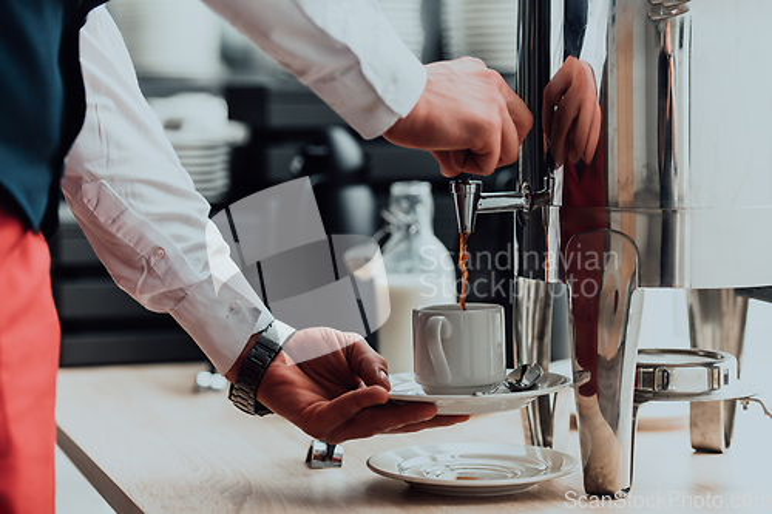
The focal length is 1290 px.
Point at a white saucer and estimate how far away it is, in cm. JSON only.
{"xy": [471, 466], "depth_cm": 96.1}
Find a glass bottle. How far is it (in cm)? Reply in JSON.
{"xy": [411, 269], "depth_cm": 125.5}
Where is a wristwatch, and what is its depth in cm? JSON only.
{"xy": [258, 368], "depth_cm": 100.9}
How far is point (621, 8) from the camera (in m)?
0.91
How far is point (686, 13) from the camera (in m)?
0.90
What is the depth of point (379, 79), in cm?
81.9
